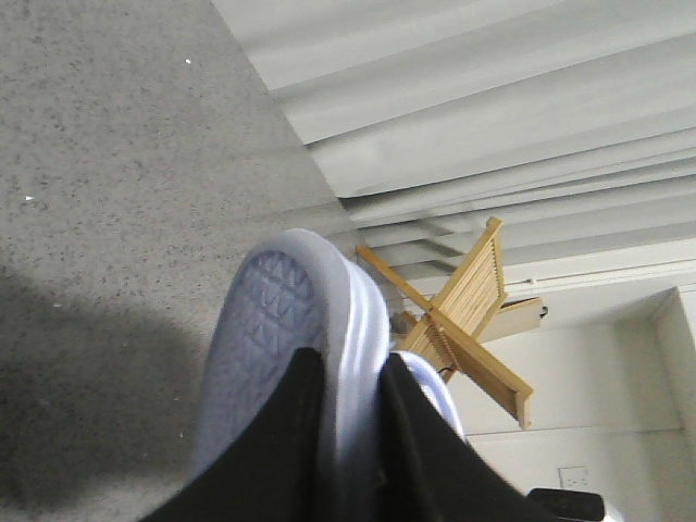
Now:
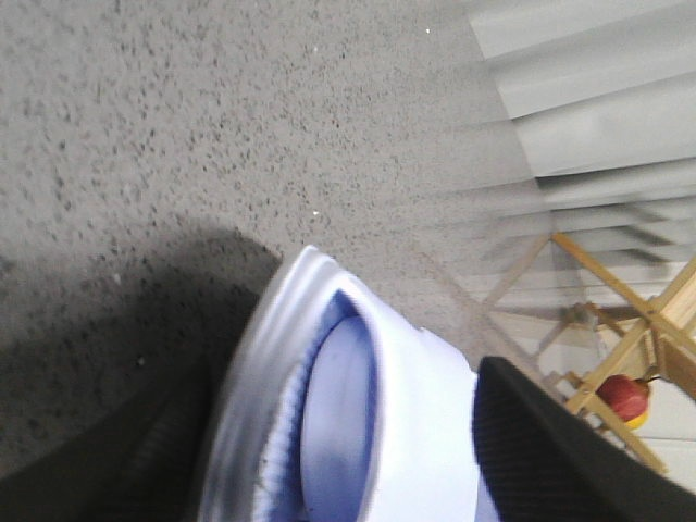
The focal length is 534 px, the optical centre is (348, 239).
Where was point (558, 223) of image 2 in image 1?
[367, 240]
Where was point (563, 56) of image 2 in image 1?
[336, 91]
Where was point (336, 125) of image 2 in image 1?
[60, 129]
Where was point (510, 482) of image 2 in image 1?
on the gripper
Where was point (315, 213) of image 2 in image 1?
[29, 198]
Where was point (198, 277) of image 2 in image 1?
out of view
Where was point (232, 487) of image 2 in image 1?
out of view
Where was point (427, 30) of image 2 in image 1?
[188, 61]
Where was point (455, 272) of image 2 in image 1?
[218, 266]
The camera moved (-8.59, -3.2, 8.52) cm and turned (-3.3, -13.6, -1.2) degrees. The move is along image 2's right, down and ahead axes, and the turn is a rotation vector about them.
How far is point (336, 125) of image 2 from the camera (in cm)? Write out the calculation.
Same point in image 1: (60, 129)
Lens distortion: small
With the camera's turn undone = (60, 129) rotated by (3.3, 13.6, 1.2) degrees = (207, 104)
Disparity in x = 207 - 336 = -129 px
Pixels from centre = 207 - 348 = -141 px
Depth = (focal length · move right - pixels from centre · move ahead) / disparity = (534 · (-8.59) - (-141) · 8.52) / (-129) = (-4587.06 - (-1201.32)) / (-129) = -3385.74 / (-129) = 26.2 cm
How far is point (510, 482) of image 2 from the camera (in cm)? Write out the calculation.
Same point in image 1: it moves with the camera, so can't triangulate
Depth ≈ 9.6 cm
